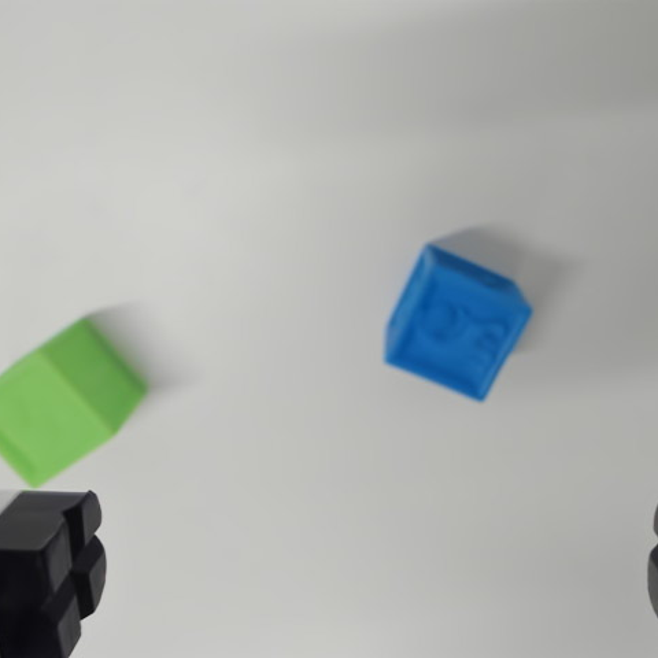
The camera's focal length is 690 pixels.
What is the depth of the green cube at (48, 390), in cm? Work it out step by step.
True size ~ 5.5 cm
Edges: (23, 358), (94, 448)
Apparent size = sqrt((94 - 23)**2 + (448 - 358)**2) = 115 px
Depth = focal length * true size / apparent size = 690 * 5.5 / 115 = 33.0 cm
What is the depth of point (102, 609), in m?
0.439
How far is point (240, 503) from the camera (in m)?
0.416
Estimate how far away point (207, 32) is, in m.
0.334
